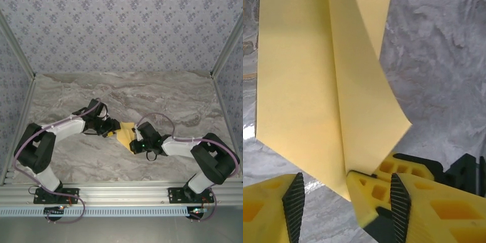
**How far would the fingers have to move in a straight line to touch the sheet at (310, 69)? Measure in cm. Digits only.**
7.6

